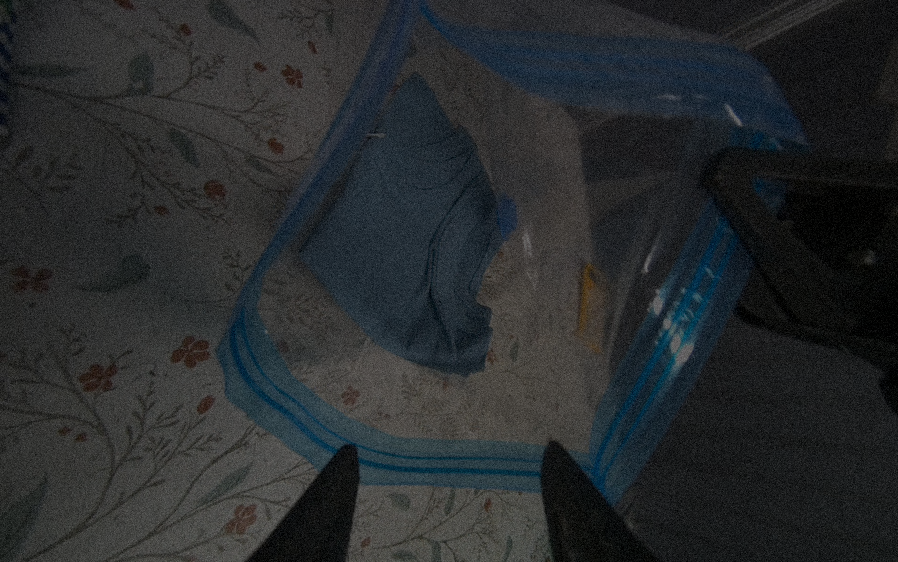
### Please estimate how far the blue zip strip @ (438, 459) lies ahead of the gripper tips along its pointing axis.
around 12.9 cm

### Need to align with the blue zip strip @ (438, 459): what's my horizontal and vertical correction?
1.0 cm to the left, 18.3 cm down

